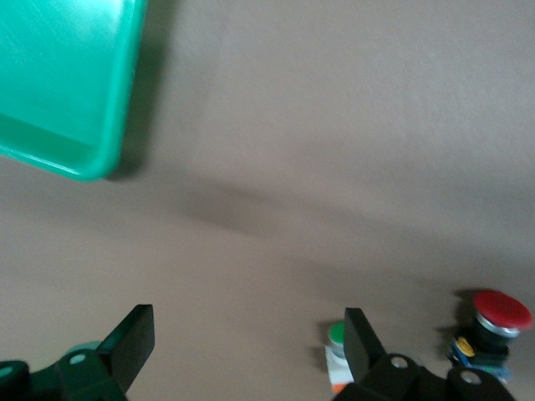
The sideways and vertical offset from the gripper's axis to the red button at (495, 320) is 18.3 centimeters to the right and 3.4 centimeters down.
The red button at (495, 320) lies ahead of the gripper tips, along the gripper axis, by 8.0 centimeters.
